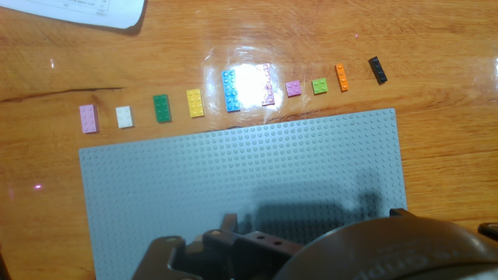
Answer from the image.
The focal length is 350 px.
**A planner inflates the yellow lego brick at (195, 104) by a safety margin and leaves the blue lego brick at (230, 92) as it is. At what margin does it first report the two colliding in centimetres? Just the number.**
2.7

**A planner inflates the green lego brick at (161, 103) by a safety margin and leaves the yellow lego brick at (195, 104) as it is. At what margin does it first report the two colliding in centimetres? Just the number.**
2.3

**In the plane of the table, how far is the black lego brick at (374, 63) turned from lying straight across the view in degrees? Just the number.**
65

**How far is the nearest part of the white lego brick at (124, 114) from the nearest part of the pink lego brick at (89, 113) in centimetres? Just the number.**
2.4

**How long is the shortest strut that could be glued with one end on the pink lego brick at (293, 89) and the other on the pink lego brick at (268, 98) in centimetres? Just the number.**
1.6

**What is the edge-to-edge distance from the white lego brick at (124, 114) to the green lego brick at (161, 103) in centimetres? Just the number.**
2.8

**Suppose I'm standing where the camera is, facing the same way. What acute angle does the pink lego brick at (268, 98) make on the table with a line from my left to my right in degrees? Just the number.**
82

